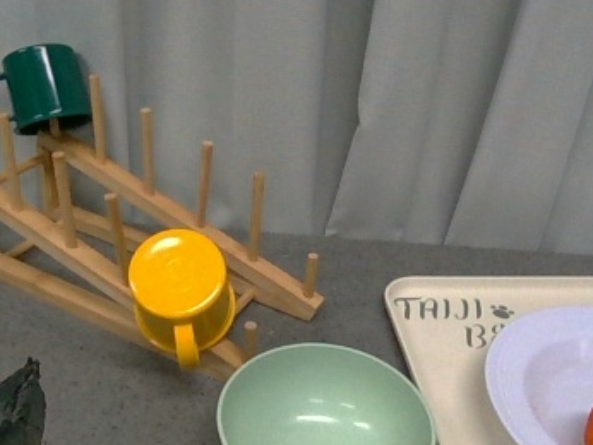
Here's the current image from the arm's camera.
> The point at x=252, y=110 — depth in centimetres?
About 65 centimetres.
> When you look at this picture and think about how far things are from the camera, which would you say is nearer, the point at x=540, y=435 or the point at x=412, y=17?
The point at x=540, y=435.
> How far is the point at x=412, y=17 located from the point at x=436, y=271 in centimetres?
About 24 centimetres.
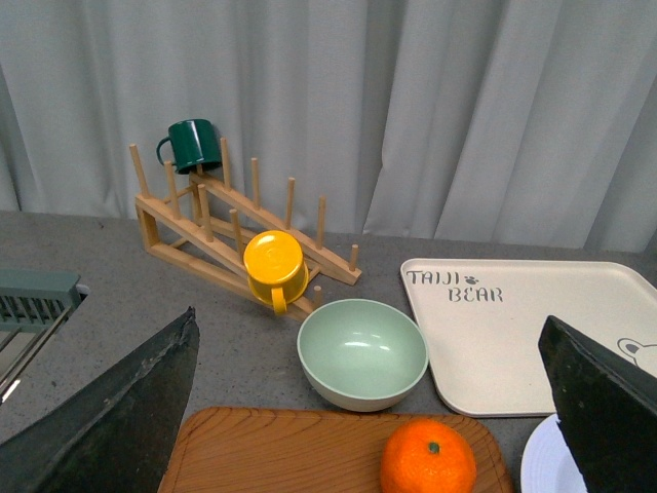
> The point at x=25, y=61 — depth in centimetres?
About 58 centimetres.
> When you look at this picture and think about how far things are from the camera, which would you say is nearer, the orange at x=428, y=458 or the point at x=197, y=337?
The point at x=197, y=337.
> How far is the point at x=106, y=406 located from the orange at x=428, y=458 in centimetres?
About 29 centimetres.
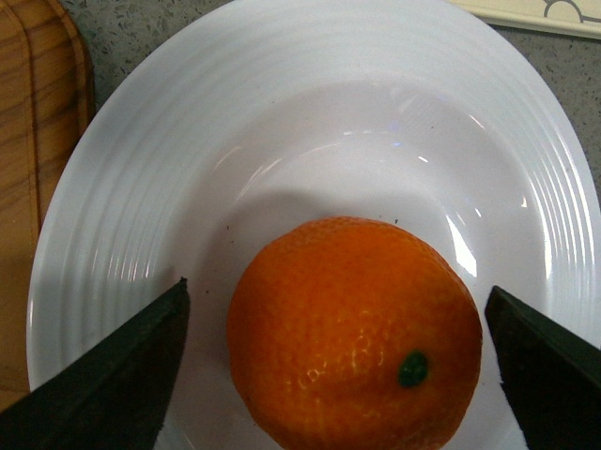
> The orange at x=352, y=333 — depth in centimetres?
About 8 centimetres.
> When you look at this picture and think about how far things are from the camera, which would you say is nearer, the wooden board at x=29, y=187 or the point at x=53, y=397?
The point at x=53, y=397.
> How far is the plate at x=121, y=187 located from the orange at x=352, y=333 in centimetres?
About 7 centimetres.
